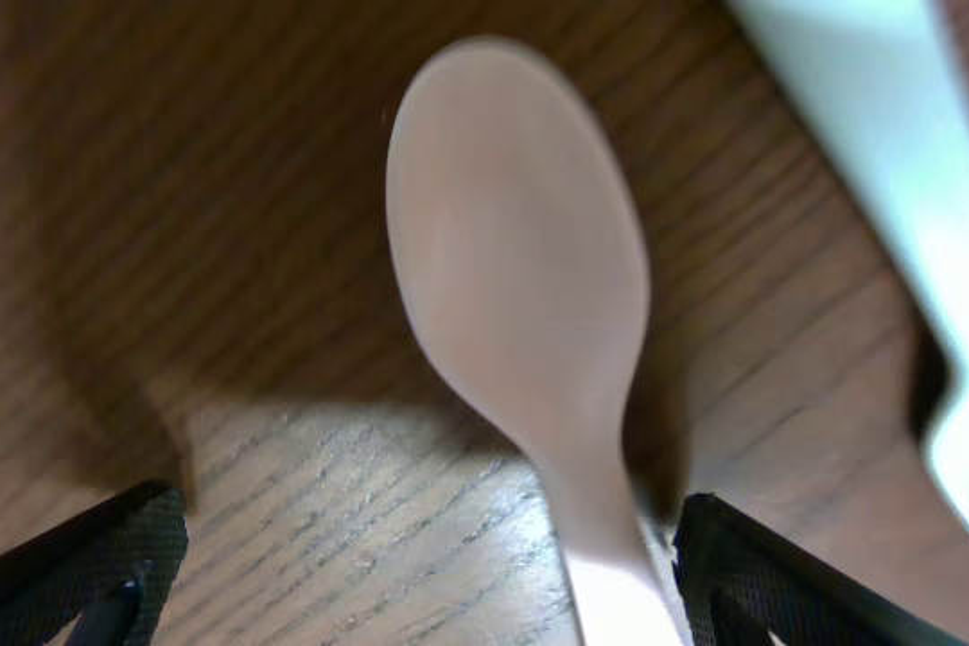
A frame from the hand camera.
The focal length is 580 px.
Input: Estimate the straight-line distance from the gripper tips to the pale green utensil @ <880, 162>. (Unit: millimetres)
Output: approximately 86 millimetres
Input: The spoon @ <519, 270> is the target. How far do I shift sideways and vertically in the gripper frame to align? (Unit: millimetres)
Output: right 14 millimetres, up 43 millimetres
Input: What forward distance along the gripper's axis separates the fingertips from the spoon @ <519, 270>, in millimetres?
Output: approximately 8 millimetres
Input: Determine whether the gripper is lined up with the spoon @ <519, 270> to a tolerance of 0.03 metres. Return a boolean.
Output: false
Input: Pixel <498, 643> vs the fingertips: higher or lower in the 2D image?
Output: lower
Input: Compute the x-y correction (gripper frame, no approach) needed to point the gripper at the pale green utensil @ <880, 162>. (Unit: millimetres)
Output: right 62 millimetres, up 58 millimetres
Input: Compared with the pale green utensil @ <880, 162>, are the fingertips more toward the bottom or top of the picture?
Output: bottom
